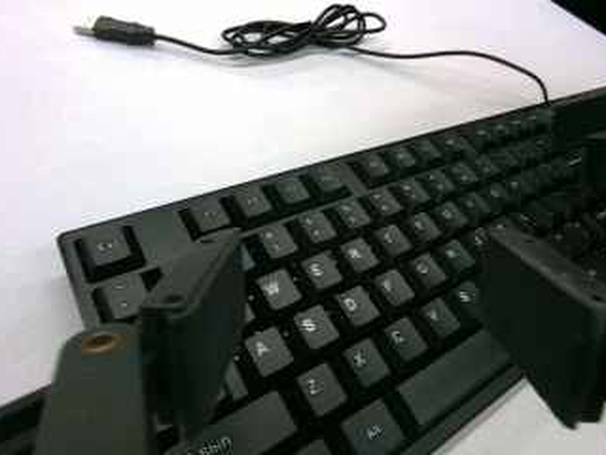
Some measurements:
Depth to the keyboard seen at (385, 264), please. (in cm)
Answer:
17.4 centimeters.
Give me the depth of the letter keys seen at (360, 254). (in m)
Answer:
0.170 meters.
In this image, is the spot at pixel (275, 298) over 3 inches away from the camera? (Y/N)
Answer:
Y.
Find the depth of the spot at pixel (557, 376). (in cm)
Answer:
7.2 centimeters.
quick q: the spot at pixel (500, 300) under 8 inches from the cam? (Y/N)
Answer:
Y.
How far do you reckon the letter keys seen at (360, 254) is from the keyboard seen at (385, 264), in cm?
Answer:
1.3 centimeters.
